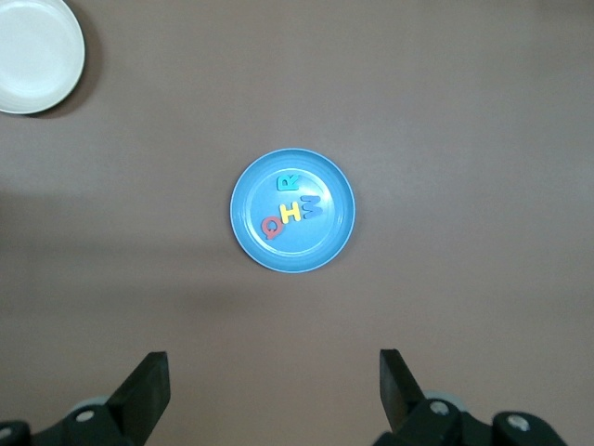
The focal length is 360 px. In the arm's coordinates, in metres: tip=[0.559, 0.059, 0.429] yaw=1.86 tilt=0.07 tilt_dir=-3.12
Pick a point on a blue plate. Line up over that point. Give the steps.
Blue plate: at (251, 237)
Spot straight below the gripper: (285, 247)
Error right in the image ≈ -0.055 m
Error up in the image ≈ 0.017 m
Image right, in the arm's axes = (cos(yaw), sin(yaw)) = (cos(1.86), sin(1.86)) = (-0.285, 0.958)
Image up, in the arm's axes = (-sin(yaw), cos(yaw)) = (-0.958, -0.285)
Move = error right × image right + error up × image up = -0.055 × (-0.285, 0.958) + 0.017 × (-0.958, -0.285) = (-0.001, -0.058) m
Target = tip + move = (0.559, 0.059) + (-0.001, -0.058) = (0.558, 0.001) m
Distance to move = √((-0.001)² + (-0.058)²) = 0.058 m
Already lined up (within 0.02 m)? 0.058 ≥ 0.02, so no
